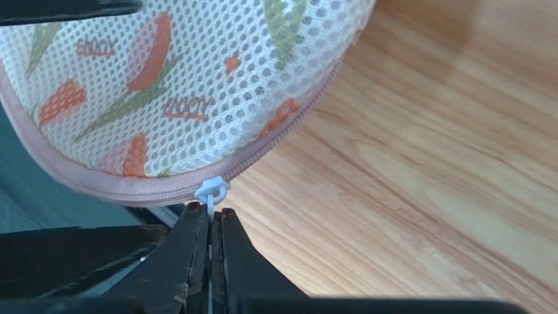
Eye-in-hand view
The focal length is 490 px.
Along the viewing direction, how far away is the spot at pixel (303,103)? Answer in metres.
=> 0.131 metres.
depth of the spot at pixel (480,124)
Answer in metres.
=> 0.162 metres.
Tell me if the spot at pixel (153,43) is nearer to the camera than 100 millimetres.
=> No.
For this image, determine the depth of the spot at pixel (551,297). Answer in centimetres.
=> 16.7 centimetres.
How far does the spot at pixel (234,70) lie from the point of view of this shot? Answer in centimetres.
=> 13.8 centimetres.
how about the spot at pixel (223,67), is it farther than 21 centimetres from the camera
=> No.
